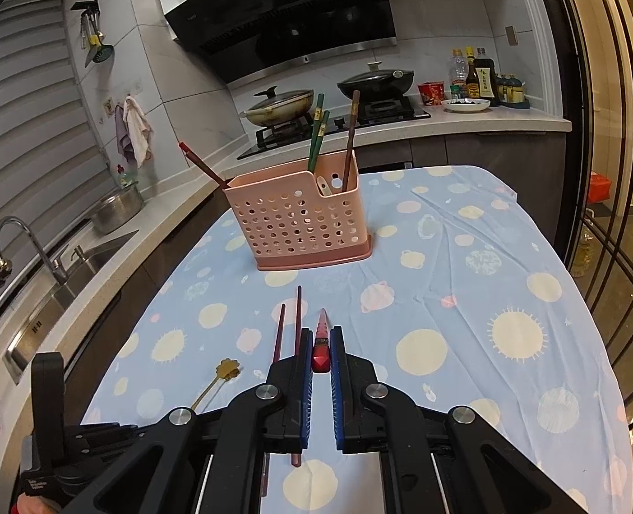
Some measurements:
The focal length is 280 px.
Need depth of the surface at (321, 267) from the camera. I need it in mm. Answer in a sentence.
The distance between the lens and the surface at (321, 267) is 411 millimetres.
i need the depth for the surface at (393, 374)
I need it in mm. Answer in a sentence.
The z-distance from the camera to the surface at (393, 374) is 242 millimetres.
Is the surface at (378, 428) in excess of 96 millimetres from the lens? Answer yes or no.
No.
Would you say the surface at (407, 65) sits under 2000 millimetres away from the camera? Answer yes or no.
Yes.
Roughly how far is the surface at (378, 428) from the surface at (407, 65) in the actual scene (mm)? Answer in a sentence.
The vector from the surface at (378, 428) to the surface at (407, 65) has a length of 1498 millimetres.
